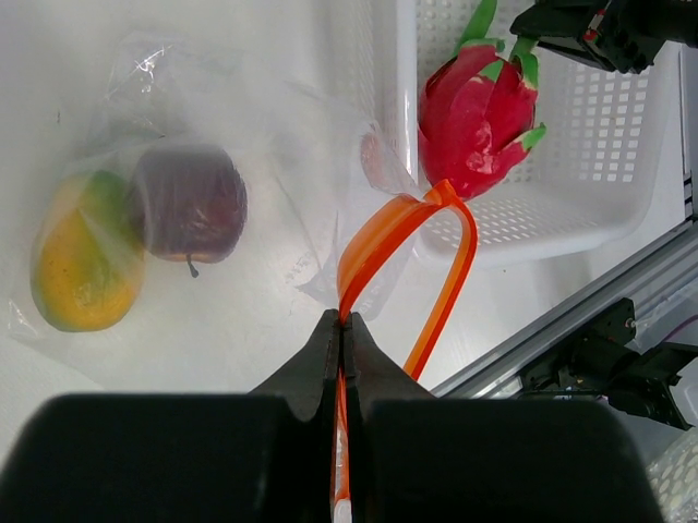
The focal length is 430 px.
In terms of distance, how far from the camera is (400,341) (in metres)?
0.45

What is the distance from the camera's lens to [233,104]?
0.33 meters

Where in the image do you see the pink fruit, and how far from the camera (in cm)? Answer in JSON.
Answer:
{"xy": [479, 116], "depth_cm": 31.7}

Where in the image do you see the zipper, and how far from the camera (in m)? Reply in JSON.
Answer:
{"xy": [372, 233], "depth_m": 0.139}

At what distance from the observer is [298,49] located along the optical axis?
33.6 cm

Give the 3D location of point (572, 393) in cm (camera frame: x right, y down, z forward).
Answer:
(29.8, 17.3, 56.8)

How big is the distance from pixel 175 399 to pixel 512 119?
0.34 meters

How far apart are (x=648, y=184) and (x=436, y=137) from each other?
21.7cm

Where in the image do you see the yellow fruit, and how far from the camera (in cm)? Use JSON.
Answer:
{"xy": [82, 267], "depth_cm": 25.9}

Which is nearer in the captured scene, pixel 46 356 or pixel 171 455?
pixel 171 455

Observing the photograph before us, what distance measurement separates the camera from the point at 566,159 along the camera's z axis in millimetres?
443

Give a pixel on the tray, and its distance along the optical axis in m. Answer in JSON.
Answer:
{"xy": [567, 218], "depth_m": 0.396}

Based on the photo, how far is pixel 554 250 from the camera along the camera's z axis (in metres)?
0.36

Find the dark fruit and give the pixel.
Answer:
[191, 202]

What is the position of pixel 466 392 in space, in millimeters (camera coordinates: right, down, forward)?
(139, 154, 511)

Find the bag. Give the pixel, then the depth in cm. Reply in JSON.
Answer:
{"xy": [293, 142], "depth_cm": 35.4}

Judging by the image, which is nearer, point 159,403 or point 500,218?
point 159,403

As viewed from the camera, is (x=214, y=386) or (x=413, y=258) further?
(x=413, y=258)

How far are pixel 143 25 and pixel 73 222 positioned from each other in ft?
0.48

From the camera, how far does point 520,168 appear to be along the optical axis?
0.45 meters

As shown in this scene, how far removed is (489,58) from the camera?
33.4 centimetres

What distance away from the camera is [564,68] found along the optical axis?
16.70 inches

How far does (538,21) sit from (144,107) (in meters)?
0.31
